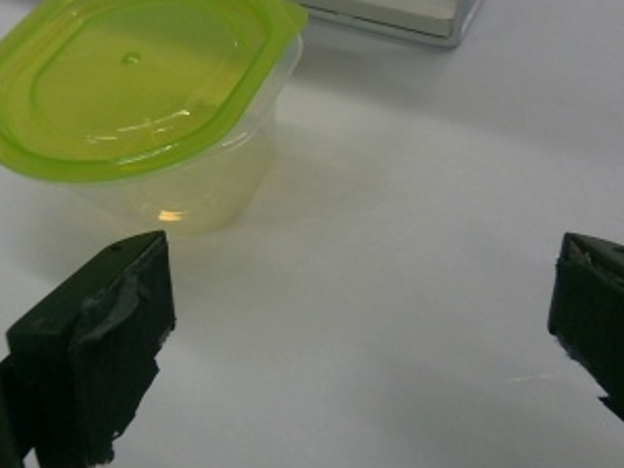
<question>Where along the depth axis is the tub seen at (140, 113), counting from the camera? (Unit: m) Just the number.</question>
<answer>0.139</answer>
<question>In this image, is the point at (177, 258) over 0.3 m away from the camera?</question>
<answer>No</answer>
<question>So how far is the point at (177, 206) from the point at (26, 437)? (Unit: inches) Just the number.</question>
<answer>5.1</answer>
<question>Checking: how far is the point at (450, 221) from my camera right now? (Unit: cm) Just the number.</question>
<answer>17.1</answer>
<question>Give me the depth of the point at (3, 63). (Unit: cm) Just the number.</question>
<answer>15.4</answer>
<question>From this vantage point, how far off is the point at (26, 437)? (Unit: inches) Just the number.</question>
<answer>2.5</answer>
